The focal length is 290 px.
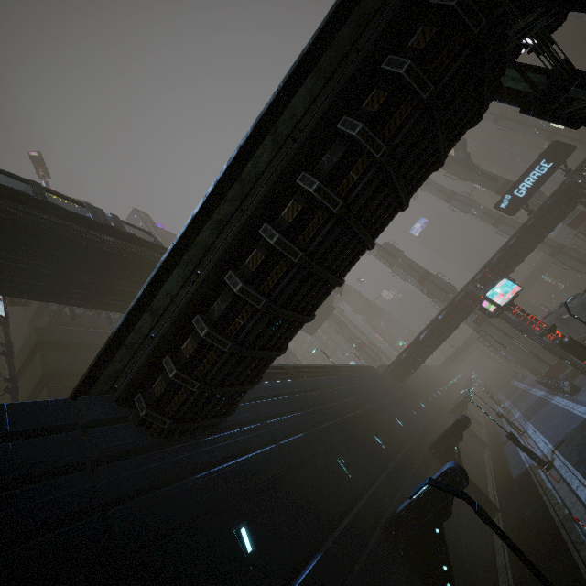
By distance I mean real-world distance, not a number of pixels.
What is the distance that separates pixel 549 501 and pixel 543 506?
43cm

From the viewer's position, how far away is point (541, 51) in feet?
21.7

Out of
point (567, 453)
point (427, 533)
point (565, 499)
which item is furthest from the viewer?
point (567, 453)

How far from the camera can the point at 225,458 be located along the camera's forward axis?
28.5ft

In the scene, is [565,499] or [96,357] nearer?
[96,357]

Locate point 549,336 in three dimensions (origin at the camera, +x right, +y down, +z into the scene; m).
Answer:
(19.24, 3.26, 21.95)

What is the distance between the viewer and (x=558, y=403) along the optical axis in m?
26.1

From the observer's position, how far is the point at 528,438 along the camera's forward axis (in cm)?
2477

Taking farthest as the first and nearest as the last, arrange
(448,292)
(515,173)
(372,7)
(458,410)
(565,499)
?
(515,173), (448,292), (458,410), (565,499), (372,7)

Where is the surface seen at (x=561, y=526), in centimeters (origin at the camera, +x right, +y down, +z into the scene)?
(1163, 1012, 1268)

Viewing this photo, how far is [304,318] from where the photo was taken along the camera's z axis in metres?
7.92

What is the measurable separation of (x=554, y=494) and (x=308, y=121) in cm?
2121

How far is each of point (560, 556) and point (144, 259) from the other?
24.6 m

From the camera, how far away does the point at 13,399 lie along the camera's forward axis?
17062mm

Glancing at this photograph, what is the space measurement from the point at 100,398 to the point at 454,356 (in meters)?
85.6

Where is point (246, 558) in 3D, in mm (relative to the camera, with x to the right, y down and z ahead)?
(-1092, 6280, 6918)

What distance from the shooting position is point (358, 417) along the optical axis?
17484 mm

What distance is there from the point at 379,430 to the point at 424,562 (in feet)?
28.6

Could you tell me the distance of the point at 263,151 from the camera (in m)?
6.35

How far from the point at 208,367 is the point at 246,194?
13.8 feet

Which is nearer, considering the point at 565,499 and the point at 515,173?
the point at 565,499

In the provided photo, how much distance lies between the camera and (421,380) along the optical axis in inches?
1746
